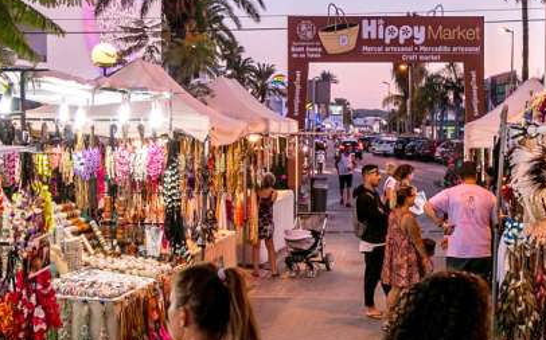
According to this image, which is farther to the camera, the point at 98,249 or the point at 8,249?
the point at 98,249

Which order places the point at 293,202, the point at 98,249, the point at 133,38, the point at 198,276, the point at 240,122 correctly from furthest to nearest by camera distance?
the point at 133,38, the point at 293,202, the point at 240,122, the point at 98,249, the point at 198,276

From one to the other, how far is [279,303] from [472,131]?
397cm

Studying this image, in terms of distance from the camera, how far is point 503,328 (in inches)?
325

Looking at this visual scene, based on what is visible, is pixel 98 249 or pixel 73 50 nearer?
pixel 98 249

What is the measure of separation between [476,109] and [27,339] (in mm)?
17572

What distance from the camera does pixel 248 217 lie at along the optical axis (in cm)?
1449

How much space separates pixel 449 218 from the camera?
907cm

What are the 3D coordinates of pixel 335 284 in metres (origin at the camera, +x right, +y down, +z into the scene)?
(0.94, 1.70, 13.31)

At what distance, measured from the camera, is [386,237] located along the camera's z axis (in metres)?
9.95

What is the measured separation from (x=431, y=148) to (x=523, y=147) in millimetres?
47942

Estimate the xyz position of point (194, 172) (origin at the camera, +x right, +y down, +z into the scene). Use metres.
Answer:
(-1.01, 0.03, 11.71)

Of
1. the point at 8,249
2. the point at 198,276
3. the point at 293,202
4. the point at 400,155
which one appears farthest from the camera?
the point at 400,155

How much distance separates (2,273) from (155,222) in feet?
13.9

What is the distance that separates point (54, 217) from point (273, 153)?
38.6 ft

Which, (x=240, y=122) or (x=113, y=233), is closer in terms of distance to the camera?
(x=113, y=233)

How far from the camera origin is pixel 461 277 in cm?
273

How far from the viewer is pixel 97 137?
10.6m

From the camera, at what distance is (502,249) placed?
26.2 ft

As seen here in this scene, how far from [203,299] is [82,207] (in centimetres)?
683

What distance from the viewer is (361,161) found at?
5647cm

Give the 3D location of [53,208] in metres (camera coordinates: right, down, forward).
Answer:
(-1.88, 0.33, 7.92)

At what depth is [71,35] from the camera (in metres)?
31.8
